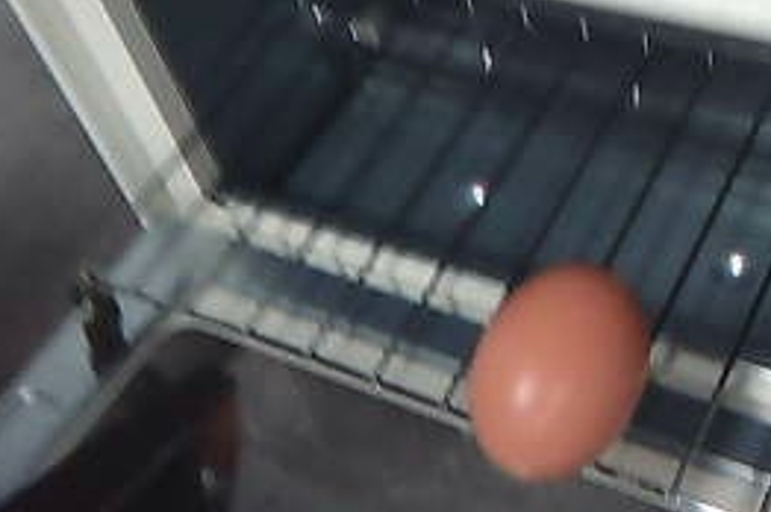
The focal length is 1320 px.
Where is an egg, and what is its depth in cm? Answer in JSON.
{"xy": [563, 360], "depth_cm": 35.7}
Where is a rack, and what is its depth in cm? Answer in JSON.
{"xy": [510, 133], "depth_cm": 51.2}
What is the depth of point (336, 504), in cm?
43.6
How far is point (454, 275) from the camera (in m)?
0.423
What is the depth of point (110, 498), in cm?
9.4
